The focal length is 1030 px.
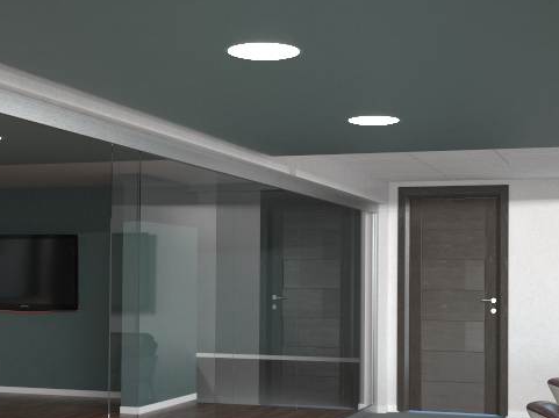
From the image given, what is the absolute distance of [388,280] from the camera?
9.83 metres

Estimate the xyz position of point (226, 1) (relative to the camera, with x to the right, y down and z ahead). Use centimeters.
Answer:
(-15, -58, 293)

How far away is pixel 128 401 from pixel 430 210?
538 centimetres

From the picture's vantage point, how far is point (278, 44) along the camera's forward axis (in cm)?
345

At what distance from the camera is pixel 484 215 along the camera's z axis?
962 centimetres

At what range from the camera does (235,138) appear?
5759mm

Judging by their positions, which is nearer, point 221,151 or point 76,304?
point 221,151

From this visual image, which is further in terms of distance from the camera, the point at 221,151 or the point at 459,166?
the point at 459,166

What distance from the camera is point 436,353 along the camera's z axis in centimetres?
968

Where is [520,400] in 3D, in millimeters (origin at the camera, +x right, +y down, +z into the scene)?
(2199, 1748, 9353)

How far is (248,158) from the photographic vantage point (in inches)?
247

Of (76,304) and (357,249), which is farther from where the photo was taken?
(76,304)

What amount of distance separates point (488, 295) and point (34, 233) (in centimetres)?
488

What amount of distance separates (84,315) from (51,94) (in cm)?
699

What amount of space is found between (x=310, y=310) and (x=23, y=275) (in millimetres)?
4428

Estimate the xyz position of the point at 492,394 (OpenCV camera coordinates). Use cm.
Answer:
(197, 172, 948)

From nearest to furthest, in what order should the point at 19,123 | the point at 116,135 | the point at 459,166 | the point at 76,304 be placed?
1. the point at 116,135
2. the point at 19,123
3. the point at 459,166
4. the point at 76,304

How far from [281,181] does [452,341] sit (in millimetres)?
3340

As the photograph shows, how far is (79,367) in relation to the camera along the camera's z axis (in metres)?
10.8

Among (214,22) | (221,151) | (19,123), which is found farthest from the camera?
(221,151)

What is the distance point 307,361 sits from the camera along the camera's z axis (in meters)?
7.65

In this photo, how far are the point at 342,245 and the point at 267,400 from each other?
213cm

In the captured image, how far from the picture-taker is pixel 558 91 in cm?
425
